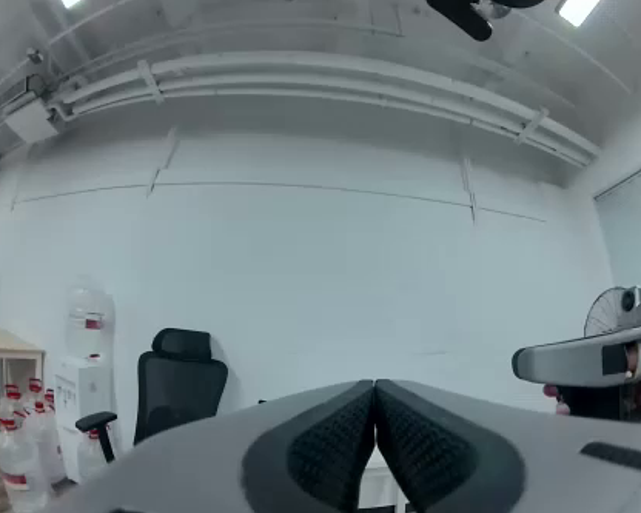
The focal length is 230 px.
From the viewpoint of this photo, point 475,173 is one hundred sixty-seven centimetres away.
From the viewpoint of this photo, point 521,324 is one hundred twenty-five centimetres away.
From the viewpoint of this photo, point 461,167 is one hundred sixty-eight centimetres away.
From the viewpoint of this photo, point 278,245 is one hundred forty-eight centimetres away.
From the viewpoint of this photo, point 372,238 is one hundred forty-eight centimetres away.
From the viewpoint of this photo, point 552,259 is one hundred forty-one centimetres away.
